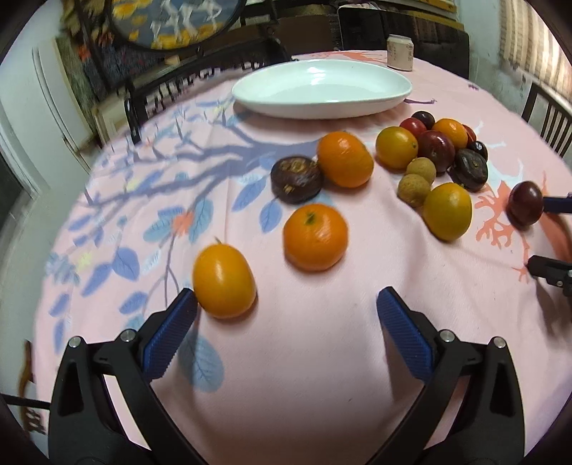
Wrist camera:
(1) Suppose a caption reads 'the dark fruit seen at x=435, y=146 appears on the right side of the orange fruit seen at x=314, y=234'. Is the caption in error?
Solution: No.
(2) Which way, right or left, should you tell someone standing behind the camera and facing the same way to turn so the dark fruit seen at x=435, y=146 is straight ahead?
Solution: Right.
